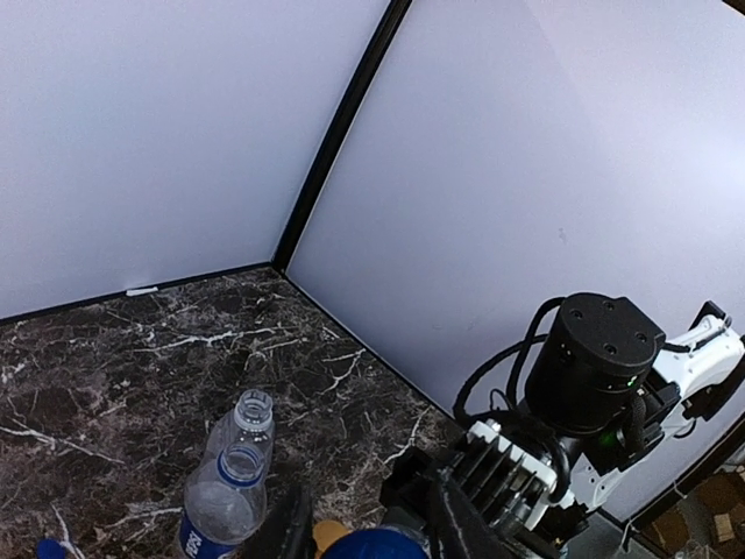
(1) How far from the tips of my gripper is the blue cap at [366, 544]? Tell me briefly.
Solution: About 0.014 m from the blue cap at [366, 544].
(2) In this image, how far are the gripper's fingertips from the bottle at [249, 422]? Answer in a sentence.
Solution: The bottle at [249, 422] is 0.236 m away.
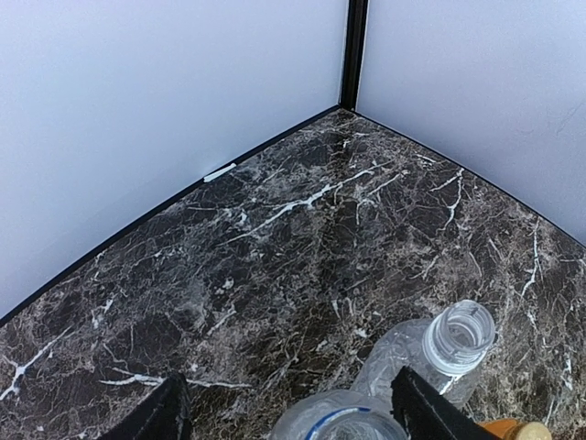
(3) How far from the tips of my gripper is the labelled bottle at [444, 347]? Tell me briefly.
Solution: About 0.073 m from the labelled bottle at [444, 347].
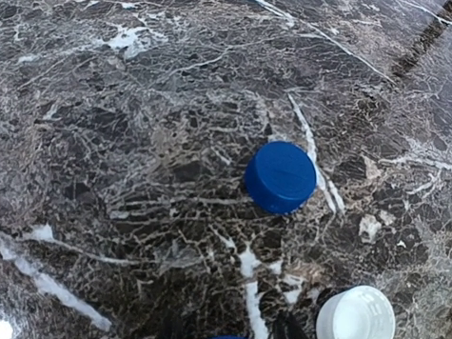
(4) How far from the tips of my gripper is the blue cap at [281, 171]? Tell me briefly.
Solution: About 0.066 m from the blue cap at [281, 171].
